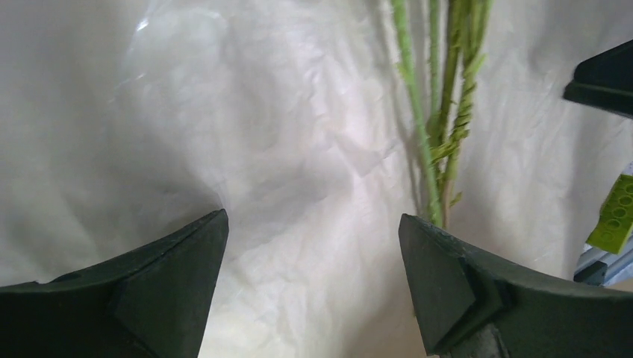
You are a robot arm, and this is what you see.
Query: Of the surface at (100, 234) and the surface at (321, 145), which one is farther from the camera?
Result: the surface at (321, 145)
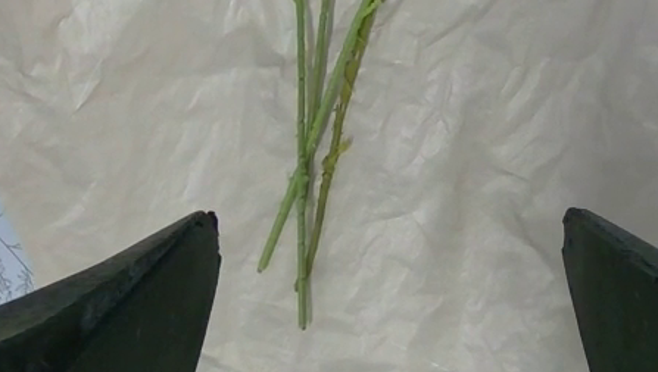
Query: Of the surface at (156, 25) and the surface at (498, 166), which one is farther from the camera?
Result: the surface at (156, 25)
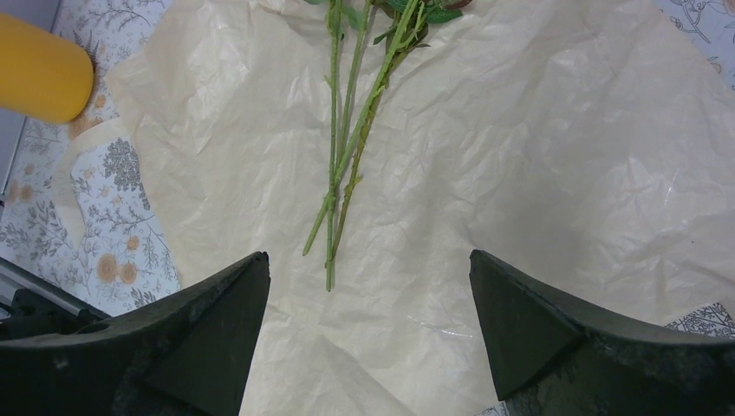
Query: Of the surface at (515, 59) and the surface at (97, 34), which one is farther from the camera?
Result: the surface at (97, 34)
